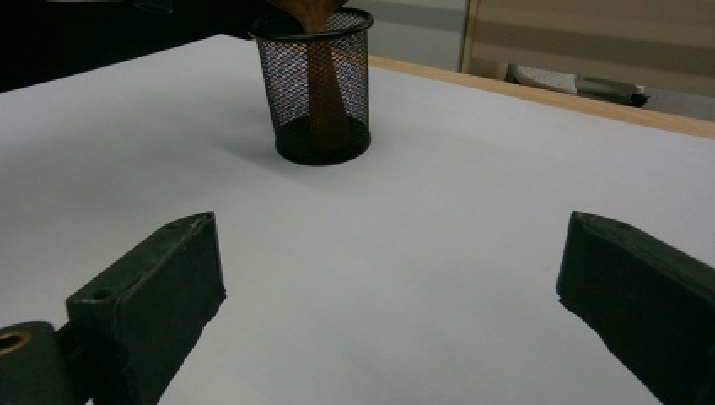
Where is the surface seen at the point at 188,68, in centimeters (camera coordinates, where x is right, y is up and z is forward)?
(-22.8, 18.0, 49.2)

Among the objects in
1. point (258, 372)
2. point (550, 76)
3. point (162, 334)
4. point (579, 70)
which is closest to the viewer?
point (162, 334)

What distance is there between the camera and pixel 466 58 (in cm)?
142.8

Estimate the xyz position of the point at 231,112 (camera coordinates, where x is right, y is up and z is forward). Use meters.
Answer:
(-0.129, 0.093, 0.378)

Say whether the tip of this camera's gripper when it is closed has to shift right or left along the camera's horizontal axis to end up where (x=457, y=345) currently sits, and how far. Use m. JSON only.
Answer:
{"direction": "right", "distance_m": 0.038}

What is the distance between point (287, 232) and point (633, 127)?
31.7 cm

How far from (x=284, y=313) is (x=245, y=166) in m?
0.148

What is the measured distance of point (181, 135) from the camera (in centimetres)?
33.8

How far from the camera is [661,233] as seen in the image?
21.9cm

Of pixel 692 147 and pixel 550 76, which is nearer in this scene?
pixel 692 147

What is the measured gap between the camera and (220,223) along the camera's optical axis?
0.789 ft

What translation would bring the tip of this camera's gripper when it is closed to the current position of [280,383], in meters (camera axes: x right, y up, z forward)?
(-0.041, -0.071, 0.044)

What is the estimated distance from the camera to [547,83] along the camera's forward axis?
1.711m

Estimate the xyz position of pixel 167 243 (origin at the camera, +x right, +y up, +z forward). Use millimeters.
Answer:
(-37, -8, 71)

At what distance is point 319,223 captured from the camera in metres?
0.238

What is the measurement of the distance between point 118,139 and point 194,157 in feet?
0.304

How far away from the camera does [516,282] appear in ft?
0.638

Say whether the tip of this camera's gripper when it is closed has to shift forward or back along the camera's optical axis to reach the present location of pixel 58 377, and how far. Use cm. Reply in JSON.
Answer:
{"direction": "back", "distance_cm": 6.5}

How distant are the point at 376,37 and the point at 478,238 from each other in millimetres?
1550

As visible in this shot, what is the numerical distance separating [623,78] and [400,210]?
51.76 inches

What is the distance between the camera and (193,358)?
16.7 cm

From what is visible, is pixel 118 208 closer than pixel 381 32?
Yes

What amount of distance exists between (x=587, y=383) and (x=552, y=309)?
37 millimetres

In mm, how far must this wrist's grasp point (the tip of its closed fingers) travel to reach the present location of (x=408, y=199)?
144

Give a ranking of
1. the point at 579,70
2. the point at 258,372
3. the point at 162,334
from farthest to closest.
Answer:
the point at 579,70
the point at 258,372
the point at 162,334

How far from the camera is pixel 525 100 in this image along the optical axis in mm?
379
